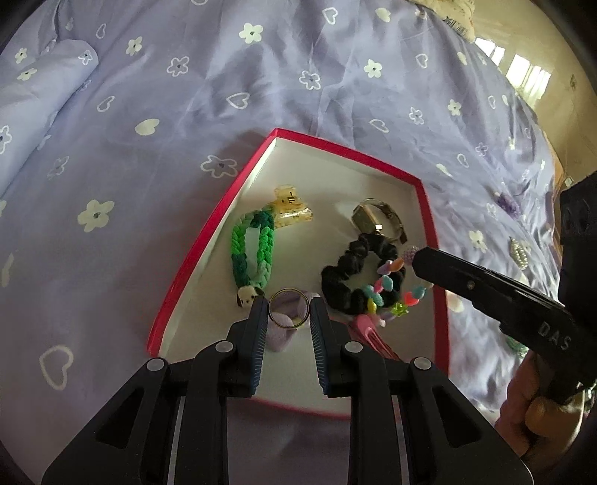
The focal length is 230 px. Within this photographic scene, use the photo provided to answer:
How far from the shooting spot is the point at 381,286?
0.540 feet

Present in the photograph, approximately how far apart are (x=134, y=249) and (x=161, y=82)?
0.312m

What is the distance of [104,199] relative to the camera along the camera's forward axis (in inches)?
7.05

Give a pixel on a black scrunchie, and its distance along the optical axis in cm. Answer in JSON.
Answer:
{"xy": [346, 276], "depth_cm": 17.6}

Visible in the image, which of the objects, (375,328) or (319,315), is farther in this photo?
(375,328)

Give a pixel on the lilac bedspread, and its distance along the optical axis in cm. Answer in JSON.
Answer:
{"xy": [261, 74], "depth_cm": 30.1}

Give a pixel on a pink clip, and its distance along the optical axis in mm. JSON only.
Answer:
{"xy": [373, 332], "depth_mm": 156}

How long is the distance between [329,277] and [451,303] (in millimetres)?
146

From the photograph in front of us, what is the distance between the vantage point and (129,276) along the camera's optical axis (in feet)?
0.493

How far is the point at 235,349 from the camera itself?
0.250ft

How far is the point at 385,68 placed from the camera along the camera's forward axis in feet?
1.097

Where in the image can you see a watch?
(376, 219)

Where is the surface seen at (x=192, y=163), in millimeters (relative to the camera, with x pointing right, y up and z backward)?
(-106, 91, -229)

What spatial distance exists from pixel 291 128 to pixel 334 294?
10.07 inches

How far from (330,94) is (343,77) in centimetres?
5.1

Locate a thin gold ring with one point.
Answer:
[289, 309]

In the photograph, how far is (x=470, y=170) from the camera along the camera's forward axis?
381 mm

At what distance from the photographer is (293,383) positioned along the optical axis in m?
0.136

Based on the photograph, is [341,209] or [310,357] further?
[341,209]

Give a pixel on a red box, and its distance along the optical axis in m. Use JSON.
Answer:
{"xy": [209, 238], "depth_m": 0.173}

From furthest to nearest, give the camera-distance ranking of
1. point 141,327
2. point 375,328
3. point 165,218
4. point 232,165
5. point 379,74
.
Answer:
point 379,74 > point 232,165 > point 165,218 > point 375,328 > point 141,327

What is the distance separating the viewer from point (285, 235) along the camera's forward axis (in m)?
0.207

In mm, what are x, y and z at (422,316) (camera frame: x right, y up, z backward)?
(125, -66, -181)
